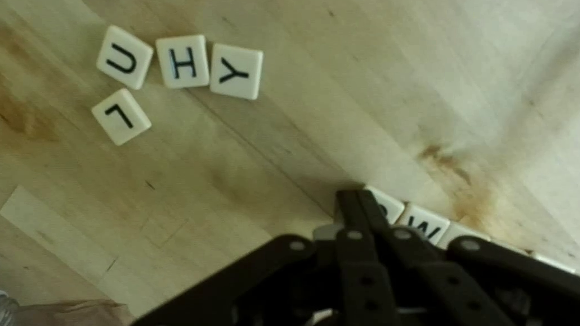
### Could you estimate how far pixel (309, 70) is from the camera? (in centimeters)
15.7 cm

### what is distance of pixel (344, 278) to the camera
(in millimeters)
97 mm

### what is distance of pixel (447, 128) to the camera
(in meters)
0.160 m

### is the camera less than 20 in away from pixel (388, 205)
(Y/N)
Y

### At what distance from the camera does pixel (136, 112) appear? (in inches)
6.6 in

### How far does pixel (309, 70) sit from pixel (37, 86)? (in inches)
4.6 in

